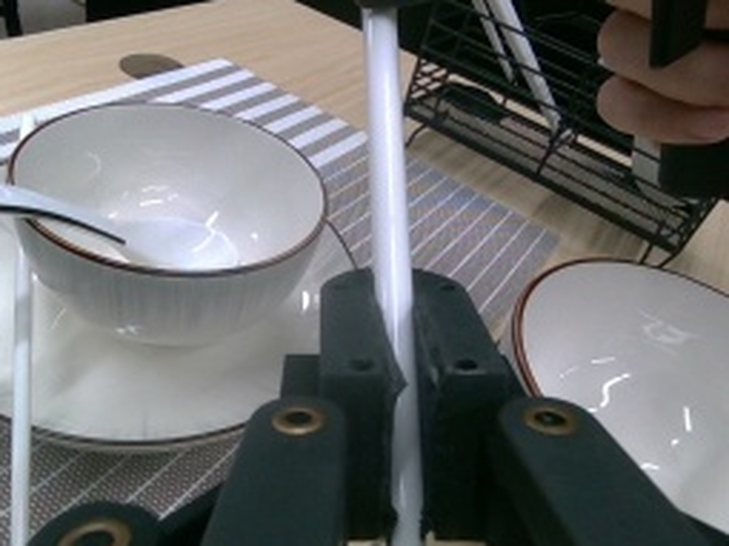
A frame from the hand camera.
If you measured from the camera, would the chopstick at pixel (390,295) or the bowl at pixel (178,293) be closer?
the chopstick
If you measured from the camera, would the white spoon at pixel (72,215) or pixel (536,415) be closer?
pixel (536,415)
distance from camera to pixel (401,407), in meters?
approx. 0.089 meters
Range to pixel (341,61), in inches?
approx. 22.1 inches
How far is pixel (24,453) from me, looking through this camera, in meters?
approx. 0.171 meters
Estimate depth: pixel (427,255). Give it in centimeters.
approx. 36.4 centimeters
